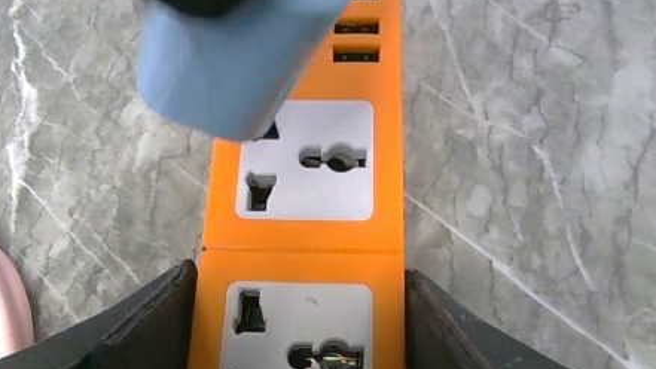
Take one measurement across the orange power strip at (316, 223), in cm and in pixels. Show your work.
Real size ≈ 4.6 cm
Edges: (206, 223), (402, 223)
Apparent size = 402 - 206 = 196 px
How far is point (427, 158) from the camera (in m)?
0.180
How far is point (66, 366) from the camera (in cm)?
8.1
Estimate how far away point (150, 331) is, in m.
0.111
